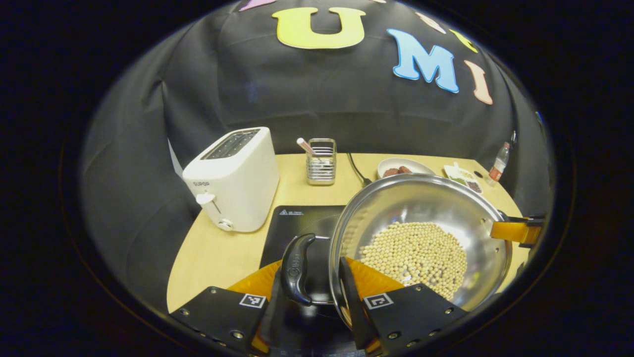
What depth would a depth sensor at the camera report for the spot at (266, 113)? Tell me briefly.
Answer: Roughly 19.2 inches from the viewpoint.
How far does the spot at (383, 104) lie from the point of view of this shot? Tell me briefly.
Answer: Roughly 18.9 inches from the viewpoint.
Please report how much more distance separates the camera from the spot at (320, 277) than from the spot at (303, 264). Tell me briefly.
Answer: 2.4 inches more distance.
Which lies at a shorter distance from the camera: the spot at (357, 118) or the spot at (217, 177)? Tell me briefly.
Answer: Pretty sure it's the spot at (217, 177).
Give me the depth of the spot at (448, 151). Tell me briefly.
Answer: That's 22.3 inches.
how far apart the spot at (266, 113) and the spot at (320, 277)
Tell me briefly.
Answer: My estimate is 21.5 inches.
